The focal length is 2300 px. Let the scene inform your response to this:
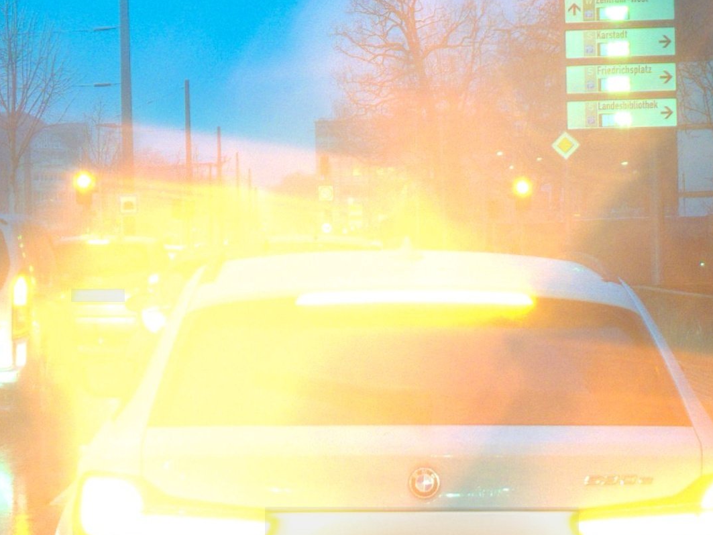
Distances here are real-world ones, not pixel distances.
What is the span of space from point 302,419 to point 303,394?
6 cm

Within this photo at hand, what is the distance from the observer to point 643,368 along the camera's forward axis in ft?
17.2

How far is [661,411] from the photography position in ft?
17.0

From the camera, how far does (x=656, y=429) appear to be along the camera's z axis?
5.14 meters

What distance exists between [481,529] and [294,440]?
1.52 ft

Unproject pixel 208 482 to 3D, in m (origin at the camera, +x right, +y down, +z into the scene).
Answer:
(-0.33, 0.48, 5.19)

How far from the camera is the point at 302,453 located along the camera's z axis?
5215mm

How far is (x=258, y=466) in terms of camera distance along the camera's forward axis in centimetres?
521

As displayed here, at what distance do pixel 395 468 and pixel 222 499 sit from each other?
395 millimetres

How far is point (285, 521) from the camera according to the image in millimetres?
5172

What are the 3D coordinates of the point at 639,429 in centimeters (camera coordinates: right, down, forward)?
(63, 36, 516)

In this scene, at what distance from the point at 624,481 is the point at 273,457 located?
797 millimetres

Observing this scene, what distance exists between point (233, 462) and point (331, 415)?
0.24 metres

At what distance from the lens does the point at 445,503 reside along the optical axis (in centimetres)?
513

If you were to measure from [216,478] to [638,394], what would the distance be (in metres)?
0.97

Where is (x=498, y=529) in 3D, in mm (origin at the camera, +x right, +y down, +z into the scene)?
(321, 586, 5176)

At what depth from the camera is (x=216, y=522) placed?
516 cm

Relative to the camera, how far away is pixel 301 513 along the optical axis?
5.18 metres
